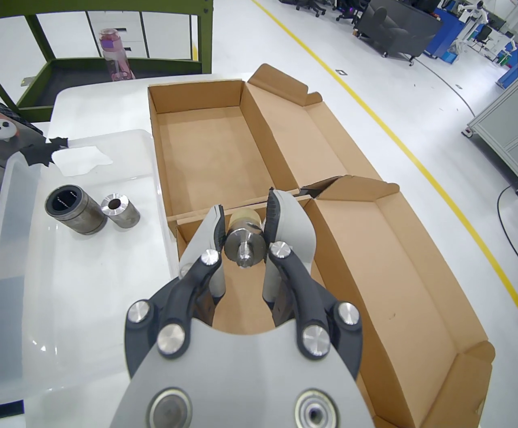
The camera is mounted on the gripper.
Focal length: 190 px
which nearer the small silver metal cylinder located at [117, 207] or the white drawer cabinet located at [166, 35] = The small silver metal cylinder
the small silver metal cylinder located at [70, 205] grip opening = 5.4 centimeters
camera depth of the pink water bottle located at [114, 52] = 61.4 centimeters
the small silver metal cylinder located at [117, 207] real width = 3.8 centimeters
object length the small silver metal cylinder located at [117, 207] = 6.1 centimeters
